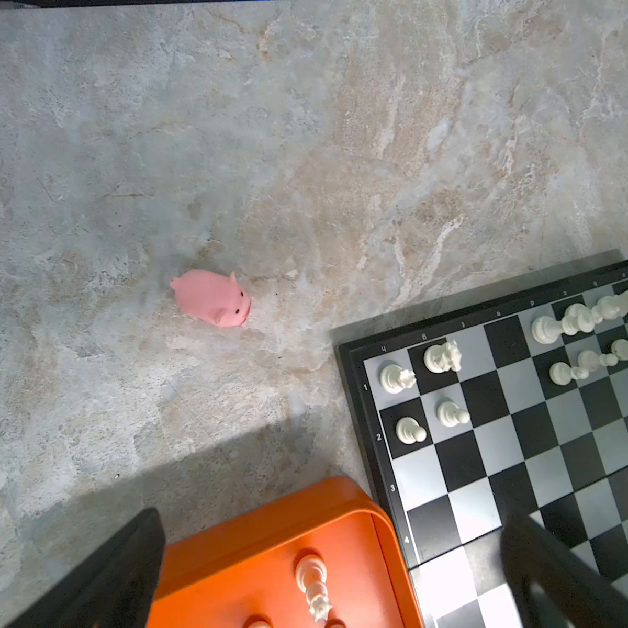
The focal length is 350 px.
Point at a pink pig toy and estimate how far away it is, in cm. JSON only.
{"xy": [211, 297], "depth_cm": 21.9}
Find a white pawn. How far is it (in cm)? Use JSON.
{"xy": [451, 415], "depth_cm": 23.7}
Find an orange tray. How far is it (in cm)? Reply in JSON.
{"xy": [249, 583], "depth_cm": 21.9}
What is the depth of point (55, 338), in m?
0.221
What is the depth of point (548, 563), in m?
0.074
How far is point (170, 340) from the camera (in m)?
0.234
